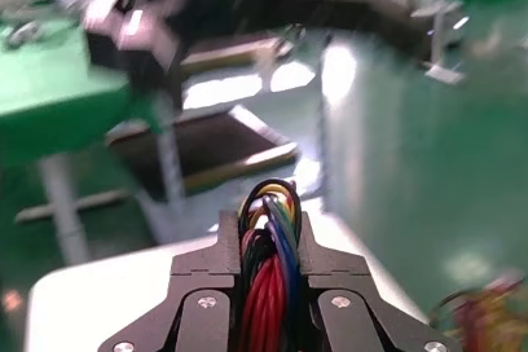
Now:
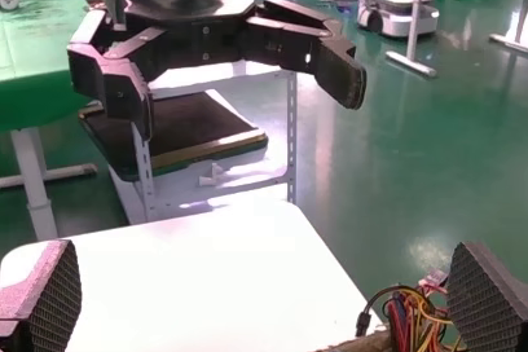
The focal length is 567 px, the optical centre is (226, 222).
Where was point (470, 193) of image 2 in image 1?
[510, 201]
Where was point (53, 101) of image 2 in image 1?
[79, 126]
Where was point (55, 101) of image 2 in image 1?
[81, 126]
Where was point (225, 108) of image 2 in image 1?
[251, 126]
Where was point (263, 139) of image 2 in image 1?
[293, 155]
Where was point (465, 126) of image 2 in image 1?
[499, 133]
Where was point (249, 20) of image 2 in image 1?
out of view
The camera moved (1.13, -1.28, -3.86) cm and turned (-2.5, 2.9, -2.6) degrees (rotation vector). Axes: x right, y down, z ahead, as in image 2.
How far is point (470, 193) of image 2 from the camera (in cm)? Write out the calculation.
Match in image 1: (510, 201)
Lens distortion: small
Corrected for the turn = (510, 201) rotated by (2.5, -2.9, 2.6) degrees = (477, 189)
Parallax in x = 477 - 470 = 7 px, too small to triangulate
Estimated depth ≈ 231.2 cm
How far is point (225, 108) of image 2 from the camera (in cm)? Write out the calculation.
Match in image 1: (251, 126)
Lens distortion: small
Corrected for the turn = (251, 126) rotated by (2.5, -2.9, 2.6) degrees = (227, 101)
Parallax in y = 101 - 108 = -7 px, too small to triangulate
Estimated depth ≈ 200.6 cm
